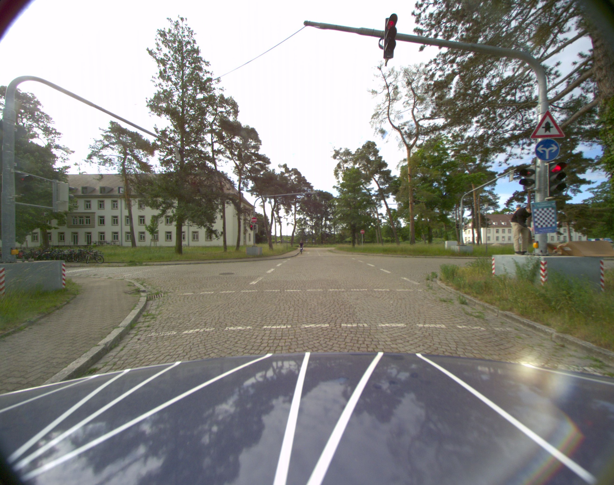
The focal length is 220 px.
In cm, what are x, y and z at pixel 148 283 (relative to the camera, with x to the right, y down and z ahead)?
(-718, 172, 971)

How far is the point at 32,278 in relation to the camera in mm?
5670

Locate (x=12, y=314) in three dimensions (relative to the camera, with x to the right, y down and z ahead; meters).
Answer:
(-6.05, 1.41, 4.41)

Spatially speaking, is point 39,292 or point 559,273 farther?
point 39,292

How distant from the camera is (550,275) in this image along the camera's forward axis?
5084 millimetres

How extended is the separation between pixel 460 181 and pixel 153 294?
3738cm

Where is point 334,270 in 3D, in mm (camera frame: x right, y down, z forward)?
(1549, 1482, 12684)

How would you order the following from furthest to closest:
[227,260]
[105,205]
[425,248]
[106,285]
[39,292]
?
[105,205] > [425,248] > [227,260] > [106,285] > [39,292]

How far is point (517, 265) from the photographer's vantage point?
5.73 m

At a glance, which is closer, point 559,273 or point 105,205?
point 559,273

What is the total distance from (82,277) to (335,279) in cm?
1322

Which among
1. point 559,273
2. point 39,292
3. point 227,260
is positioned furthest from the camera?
point 227,260

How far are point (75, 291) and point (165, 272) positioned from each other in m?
5.34

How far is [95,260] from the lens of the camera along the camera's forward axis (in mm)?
16934

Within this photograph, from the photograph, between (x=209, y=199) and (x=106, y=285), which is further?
(x=209, y=199)

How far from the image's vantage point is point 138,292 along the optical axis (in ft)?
25.0

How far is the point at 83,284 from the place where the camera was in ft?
30.7

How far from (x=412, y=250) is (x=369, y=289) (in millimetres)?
20521

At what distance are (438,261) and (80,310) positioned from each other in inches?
812

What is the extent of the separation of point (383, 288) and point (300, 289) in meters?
2.93

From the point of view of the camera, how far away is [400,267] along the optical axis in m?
13.7

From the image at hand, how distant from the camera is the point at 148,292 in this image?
7.97 m

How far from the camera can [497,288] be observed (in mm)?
5631
